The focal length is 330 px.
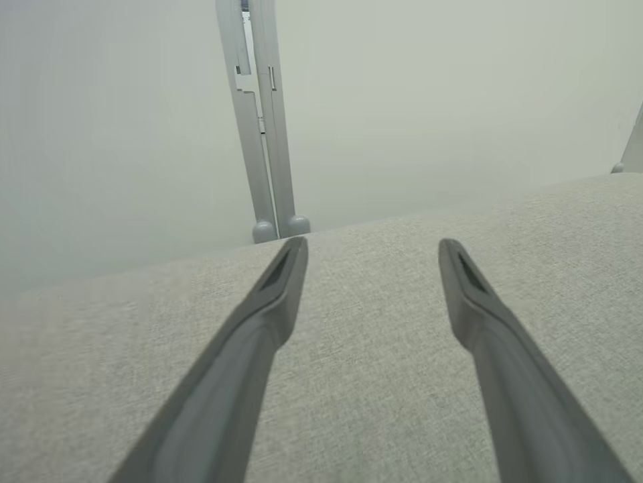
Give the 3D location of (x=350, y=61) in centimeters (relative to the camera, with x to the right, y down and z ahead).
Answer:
(4.9, -30.2, 53.5)

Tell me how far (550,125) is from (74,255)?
3.291 feet

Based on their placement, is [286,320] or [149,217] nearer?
[286,320]

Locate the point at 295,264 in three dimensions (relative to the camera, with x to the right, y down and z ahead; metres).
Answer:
(-0.007, 0.006, 0.094)

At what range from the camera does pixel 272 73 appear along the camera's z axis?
518 millimetres

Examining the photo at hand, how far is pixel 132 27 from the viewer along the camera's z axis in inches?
17.63

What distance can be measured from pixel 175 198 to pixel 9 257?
0.262 meters

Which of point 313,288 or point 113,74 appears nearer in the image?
point 313,288

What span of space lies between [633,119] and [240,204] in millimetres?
1045

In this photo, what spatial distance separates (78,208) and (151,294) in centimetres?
37.3

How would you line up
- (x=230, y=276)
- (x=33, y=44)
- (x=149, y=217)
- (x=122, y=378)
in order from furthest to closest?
(x=149, y=217) → (x=33, y=44) → (x=230, y=276) → (x=122, y=378)

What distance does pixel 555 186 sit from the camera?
0.445m

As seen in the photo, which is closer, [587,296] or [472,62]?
[587,296]

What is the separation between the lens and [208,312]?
9.67 inches

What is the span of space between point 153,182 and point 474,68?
61.4 centimetres

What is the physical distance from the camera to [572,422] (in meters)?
0.051

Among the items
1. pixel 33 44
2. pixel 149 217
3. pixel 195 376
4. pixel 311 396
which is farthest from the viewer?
pixel 149 217

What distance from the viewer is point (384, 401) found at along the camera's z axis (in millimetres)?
172

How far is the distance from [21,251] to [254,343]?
25.95 inches

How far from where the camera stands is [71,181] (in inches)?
20.55

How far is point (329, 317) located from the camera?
0.228m

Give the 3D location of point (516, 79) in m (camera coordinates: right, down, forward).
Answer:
(0.409, -0.341, 0.626)

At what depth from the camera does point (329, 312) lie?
0.233 meters
